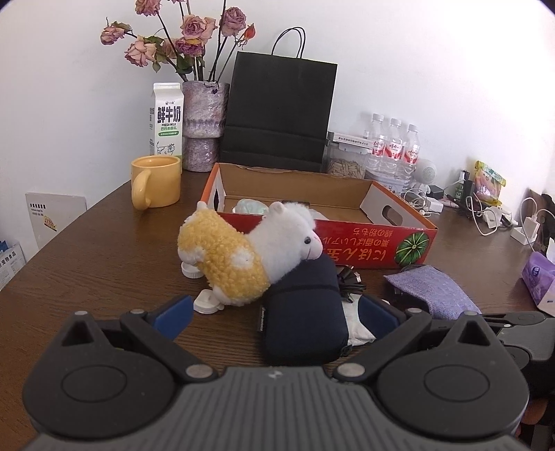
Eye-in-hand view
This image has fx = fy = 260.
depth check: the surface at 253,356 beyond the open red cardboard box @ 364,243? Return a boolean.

False

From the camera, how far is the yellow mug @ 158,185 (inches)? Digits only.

16.2

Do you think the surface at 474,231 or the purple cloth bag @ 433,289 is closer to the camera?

purple cloth bag @ 433,289

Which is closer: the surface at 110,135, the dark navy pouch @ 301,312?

dark navy pouch @ 301,312

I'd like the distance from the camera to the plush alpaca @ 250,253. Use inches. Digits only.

9.0

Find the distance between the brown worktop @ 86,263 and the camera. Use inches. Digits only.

10.4

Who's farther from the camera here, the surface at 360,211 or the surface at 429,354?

surface at 360,211

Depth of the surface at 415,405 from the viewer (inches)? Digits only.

1.6

